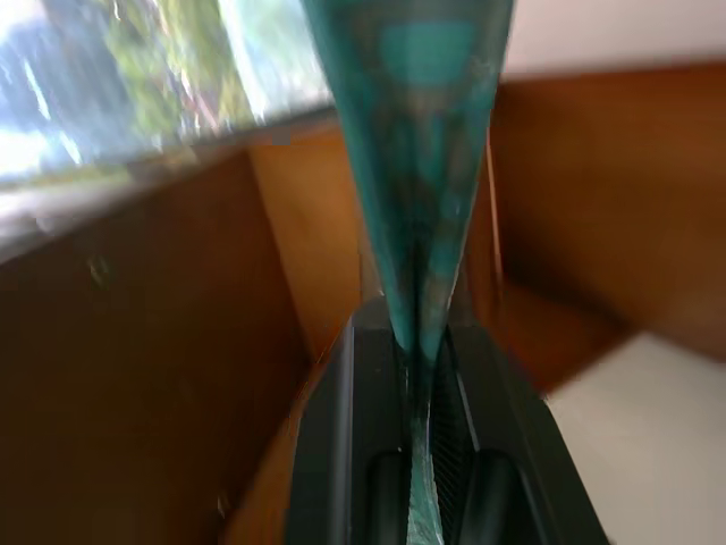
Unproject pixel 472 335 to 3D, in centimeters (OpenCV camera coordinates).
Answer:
(1.7, 1.0, 7.1)

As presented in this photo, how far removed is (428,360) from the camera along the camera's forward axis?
74mm

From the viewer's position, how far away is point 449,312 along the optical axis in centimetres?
7.4

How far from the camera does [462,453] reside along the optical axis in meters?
0.063

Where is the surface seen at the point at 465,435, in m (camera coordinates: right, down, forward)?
(0.014, 0.023, 0.062)

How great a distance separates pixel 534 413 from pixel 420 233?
0.032 meters

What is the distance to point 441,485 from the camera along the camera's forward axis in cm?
7.1

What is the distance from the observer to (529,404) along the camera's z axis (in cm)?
6.5

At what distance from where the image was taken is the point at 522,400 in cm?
6.6

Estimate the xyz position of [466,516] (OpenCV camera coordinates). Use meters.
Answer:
(0.015, 0.035, 0.065)

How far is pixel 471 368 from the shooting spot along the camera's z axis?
67mm

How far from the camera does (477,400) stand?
0.212 feet

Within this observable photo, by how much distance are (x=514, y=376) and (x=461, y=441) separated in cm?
1.3

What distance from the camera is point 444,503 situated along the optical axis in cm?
7.0
